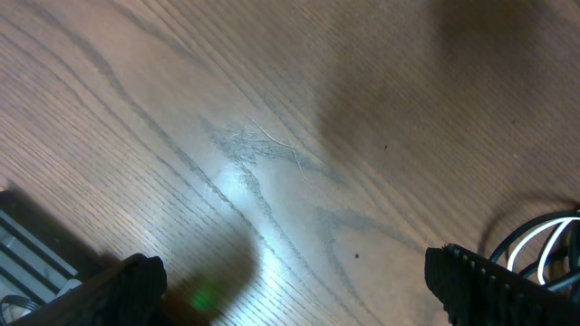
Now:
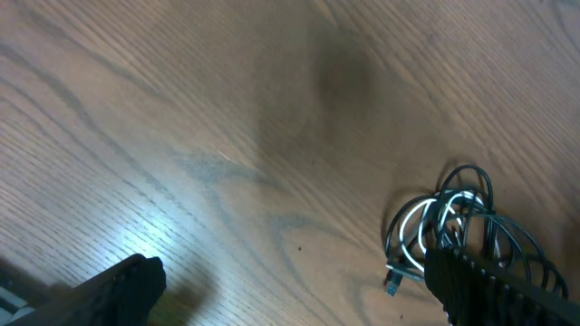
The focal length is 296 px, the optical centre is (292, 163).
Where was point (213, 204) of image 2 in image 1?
[253, 191]
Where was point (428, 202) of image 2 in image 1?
[564, 221]
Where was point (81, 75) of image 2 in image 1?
[109, 35]
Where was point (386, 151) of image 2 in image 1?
[504, 135]
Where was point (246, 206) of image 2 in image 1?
[292, 197]
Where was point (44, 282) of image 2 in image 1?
[96, 251]
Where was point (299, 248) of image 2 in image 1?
[356, 255]
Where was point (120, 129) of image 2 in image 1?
[151, 98]
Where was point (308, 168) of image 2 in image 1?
[377, 155]
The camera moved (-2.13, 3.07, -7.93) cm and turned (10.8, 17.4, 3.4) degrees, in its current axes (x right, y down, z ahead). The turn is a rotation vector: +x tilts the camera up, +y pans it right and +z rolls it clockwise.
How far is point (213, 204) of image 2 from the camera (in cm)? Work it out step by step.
In image 1: (253, 191)
Lens distortion: small
Corrected for the turn = (253, 191) rotated by (-10.8, -17.4, -3.4) degrees = (155, 261)
Shift in x = 155 - 213 = -58 px
Pixels from centre = 155 - 292 = -137 px
Depth = (focal length * move right - pixels from centre * move ahead) / shift = (296 * (-2.13) - (-137) * (-7.93)) / (-58) = (-630.48 - 1086.41) / (-58) = -1716.89 / (-58) = 29.6 cm
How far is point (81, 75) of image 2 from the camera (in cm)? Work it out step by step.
In image 1: (109, 35)
Lens distortion: small
Corrected for the turn = (109, 35) rotated by (-10.8, -17.4, -3.4) degrees = (-37, 87)
Shift in x = -37 - 81 = -118 px
Pixels from centre = -37 - 292 = -329 px
Depth = (focal length * move right - pixels from centre * move ahead) / shift = (296 * (-2.13) - (-329) * (-7.93)) / (-118) = (-630.48 - 2608.97) / (-118) = -3239.45 / (-118) = 27.5 cm
